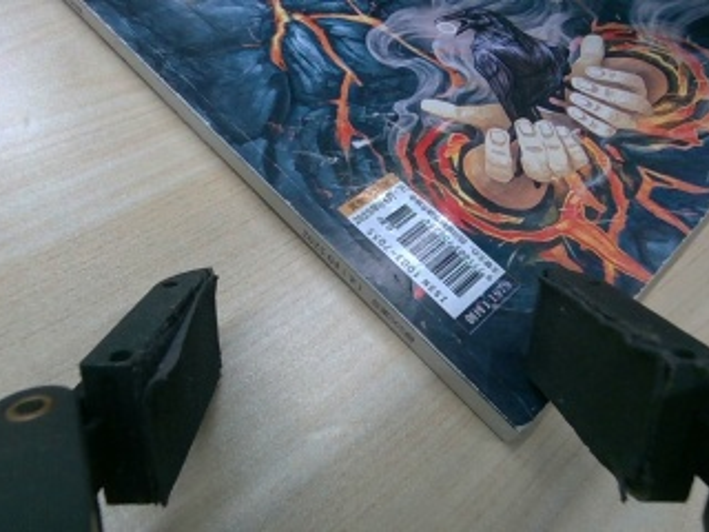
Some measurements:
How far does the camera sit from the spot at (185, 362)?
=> 2.9 inches
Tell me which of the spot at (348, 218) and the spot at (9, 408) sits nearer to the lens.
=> The spot at (9, 408)
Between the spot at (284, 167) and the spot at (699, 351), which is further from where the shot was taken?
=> The spot at (284, 167)
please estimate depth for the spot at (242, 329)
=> 4.3 inches
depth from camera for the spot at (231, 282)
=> 4.5 inches
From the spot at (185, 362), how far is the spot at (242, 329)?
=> 1.4 inches
